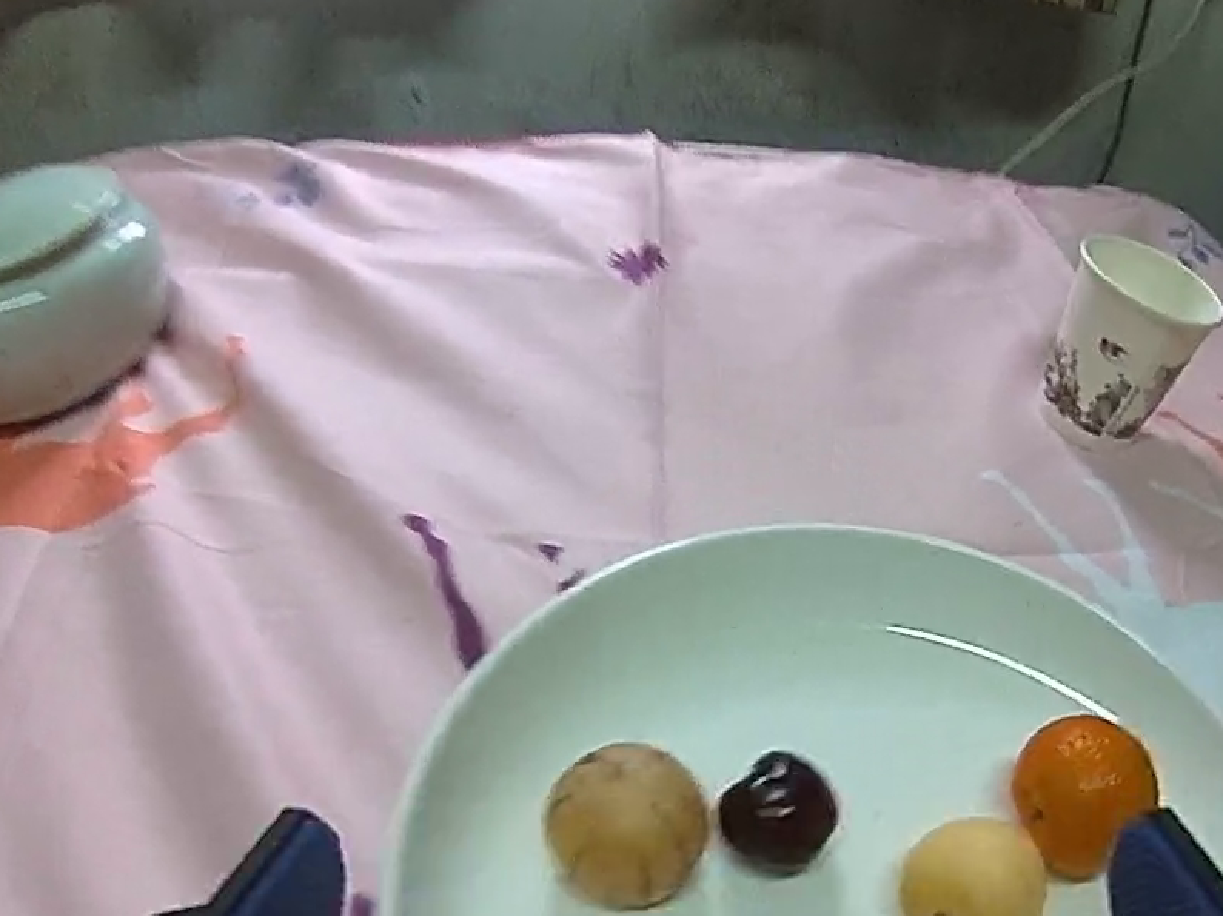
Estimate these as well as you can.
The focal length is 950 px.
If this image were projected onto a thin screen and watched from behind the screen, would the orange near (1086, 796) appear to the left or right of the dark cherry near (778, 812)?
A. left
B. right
A
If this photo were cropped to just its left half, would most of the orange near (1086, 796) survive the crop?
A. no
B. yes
A
